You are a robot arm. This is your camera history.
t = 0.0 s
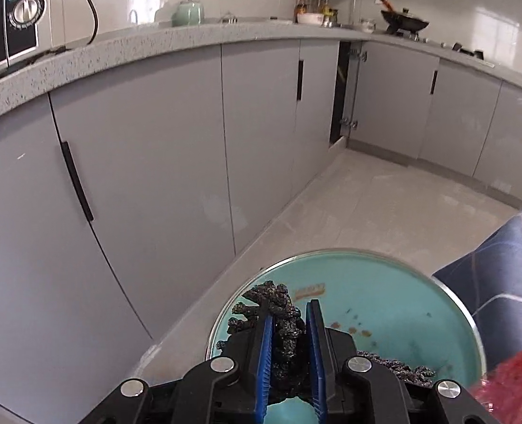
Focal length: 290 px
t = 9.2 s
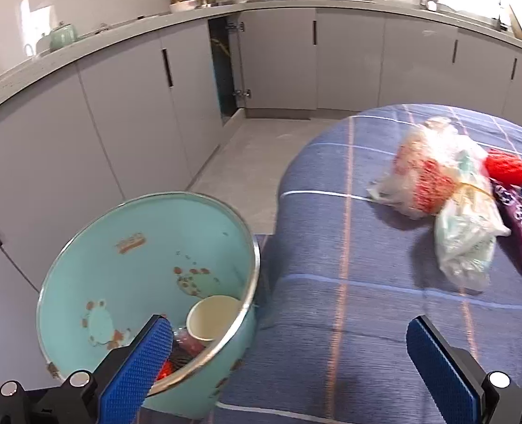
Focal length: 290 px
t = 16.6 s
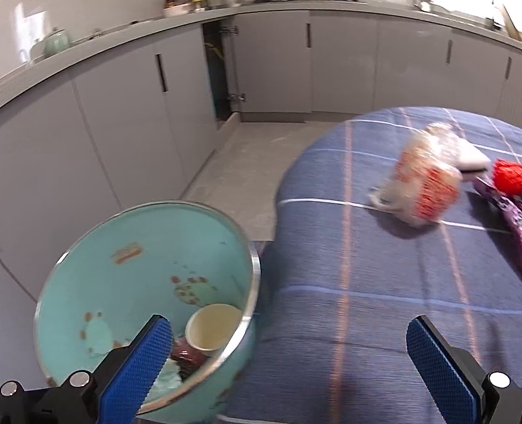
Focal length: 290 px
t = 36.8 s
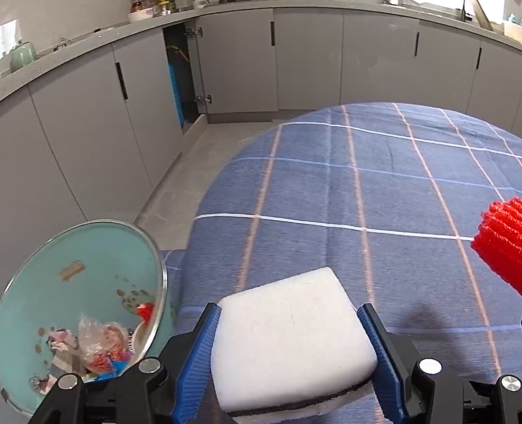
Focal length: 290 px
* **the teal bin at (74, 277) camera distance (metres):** 0.31
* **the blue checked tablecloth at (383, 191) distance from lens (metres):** 0.27
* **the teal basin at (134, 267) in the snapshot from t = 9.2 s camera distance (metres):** 0.34
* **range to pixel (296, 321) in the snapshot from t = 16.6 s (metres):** 0.17
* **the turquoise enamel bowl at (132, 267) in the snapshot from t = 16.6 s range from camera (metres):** 0.33
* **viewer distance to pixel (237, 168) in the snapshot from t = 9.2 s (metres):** 1.45
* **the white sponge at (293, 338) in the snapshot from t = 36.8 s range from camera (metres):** 0.10
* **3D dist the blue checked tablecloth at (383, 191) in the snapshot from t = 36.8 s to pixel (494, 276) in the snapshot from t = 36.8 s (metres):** 0.14
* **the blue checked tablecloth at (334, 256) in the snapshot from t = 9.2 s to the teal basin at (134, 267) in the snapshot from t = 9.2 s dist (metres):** 0.26
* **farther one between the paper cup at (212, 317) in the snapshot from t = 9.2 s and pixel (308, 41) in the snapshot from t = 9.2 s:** pixel (308, 41) in the snapshot from t = 9.2 s
